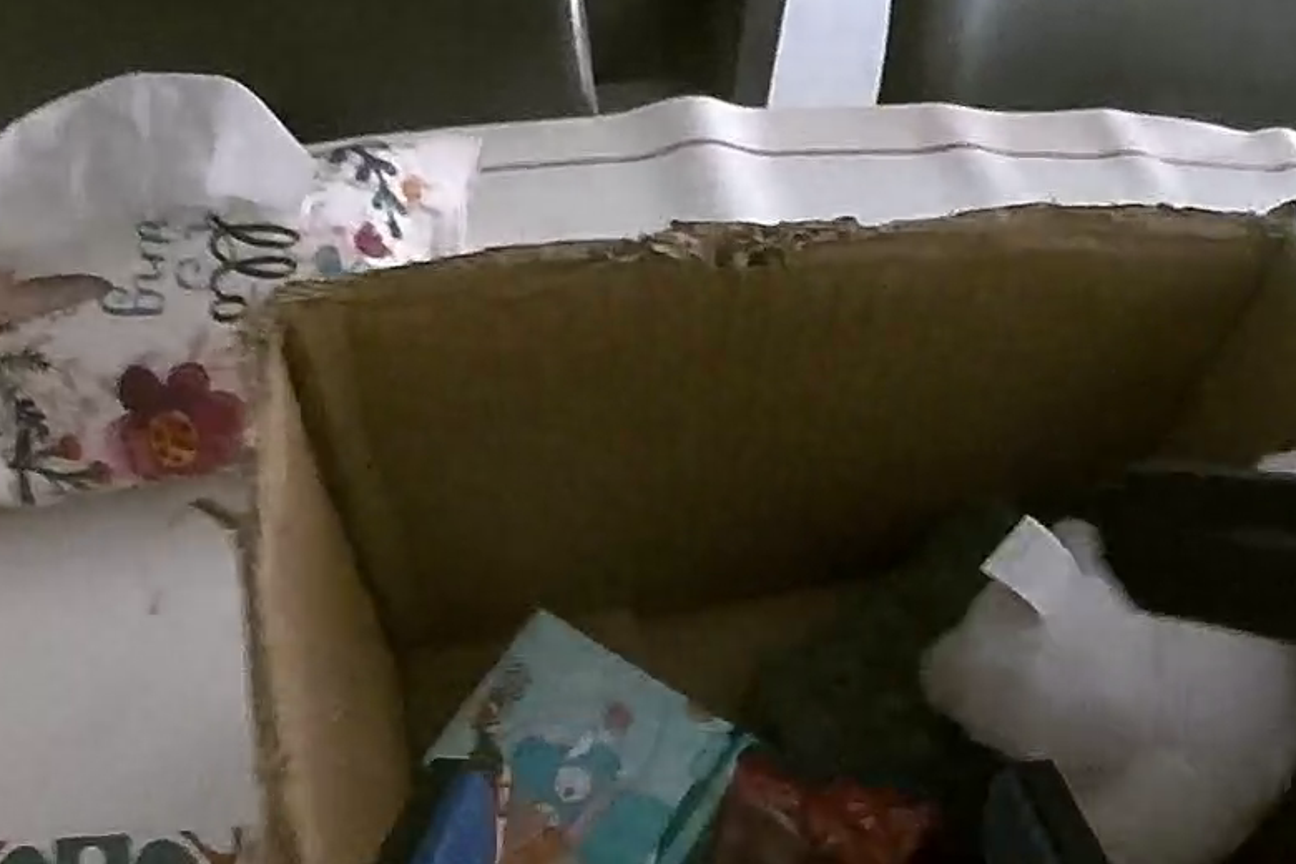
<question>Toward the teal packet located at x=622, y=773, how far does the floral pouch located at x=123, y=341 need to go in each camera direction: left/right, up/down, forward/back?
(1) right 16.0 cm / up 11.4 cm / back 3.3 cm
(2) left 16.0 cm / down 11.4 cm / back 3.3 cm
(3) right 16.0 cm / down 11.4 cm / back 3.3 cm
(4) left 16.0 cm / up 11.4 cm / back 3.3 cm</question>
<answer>(3) right 16.0 cm / down 11.4 cm / back 3.3 cm</answer>
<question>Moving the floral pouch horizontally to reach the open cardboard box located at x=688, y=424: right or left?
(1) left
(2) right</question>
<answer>(2) right</answer>
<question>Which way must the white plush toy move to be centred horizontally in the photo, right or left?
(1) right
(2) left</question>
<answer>(2) left</answer>
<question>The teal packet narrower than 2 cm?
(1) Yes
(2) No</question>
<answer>(2) No</answer>
